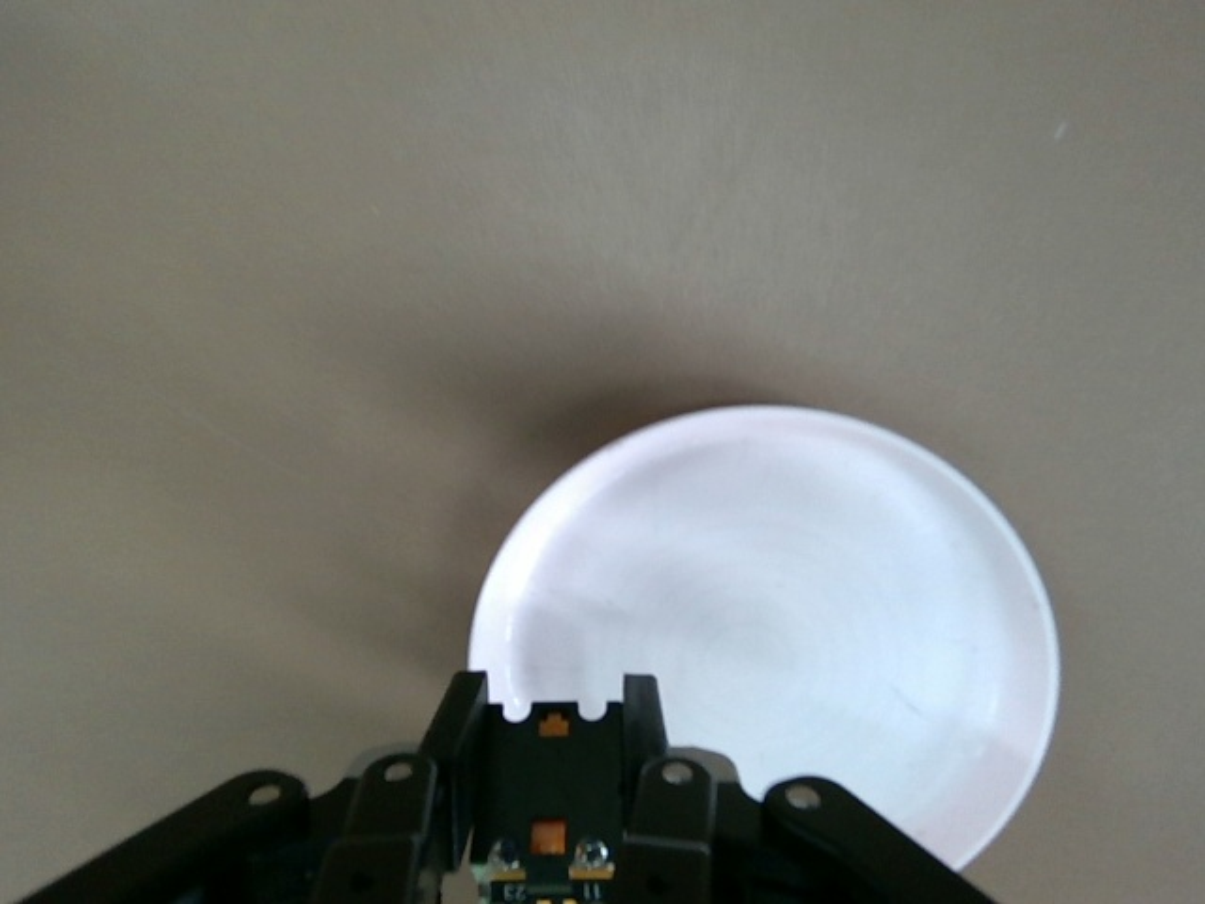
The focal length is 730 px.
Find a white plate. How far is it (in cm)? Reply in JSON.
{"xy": [835, 607], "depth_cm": 23.8}
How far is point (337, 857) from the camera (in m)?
0.092
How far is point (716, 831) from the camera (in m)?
0.108
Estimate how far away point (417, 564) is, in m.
0.255
